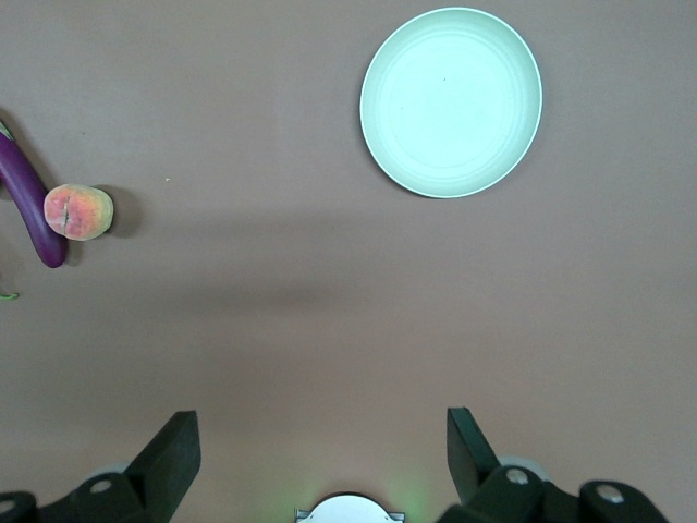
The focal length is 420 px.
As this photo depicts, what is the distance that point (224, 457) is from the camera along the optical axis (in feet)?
2.278

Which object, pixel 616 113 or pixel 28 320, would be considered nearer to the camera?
pixel 616 113

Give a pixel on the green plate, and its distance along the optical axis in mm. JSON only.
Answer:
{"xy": [451, 101], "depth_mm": 541}

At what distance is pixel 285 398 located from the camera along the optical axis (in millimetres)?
662

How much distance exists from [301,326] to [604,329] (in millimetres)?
447

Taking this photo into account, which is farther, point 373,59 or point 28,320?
point 28,320

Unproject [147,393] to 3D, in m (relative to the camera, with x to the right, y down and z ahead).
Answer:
(-0.326, 0.209, 0.670)

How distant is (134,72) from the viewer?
55.0cm

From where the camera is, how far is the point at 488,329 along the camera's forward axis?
2.035 feet

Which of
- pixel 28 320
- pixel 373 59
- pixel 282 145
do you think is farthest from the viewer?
pixel 28 320

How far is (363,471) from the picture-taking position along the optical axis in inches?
27.18

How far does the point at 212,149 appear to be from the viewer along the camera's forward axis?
0.571 metres

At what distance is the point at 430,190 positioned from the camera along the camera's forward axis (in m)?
0.563

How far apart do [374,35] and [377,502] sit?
71.3cm

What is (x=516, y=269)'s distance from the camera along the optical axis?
0.596 meters

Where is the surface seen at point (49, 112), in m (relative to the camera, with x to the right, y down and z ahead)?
(-0.410, -0.204, 0.567)

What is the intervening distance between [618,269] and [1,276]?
90.5cm

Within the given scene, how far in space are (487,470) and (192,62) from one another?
58.8 centimetres
